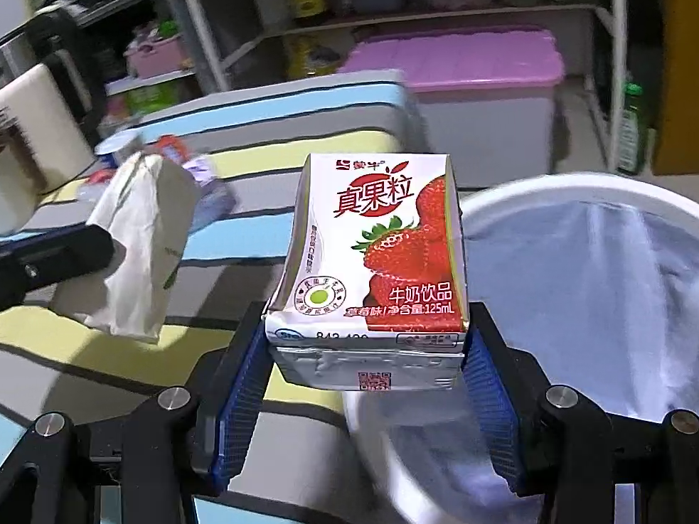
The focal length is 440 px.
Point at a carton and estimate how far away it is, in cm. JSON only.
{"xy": [367, 309], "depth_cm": 10.6}
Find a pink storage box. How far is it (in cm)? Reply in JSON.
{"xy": [482, 87], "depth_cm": 85.7}
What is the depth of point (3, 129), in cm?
38.4
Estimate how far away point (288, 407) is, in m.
0.195
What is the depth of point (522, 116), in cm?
88.7
